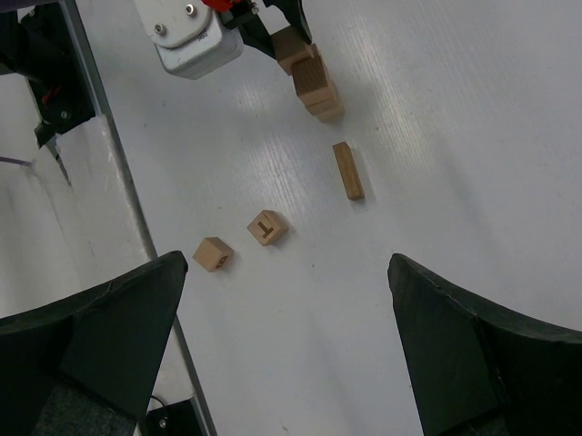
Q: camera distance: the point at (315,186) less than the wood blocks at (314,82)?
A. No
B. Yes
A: A
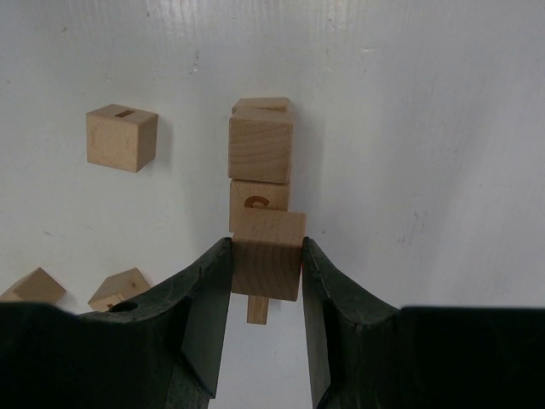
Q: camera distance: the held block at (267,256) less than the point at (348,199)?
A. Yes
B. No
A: A
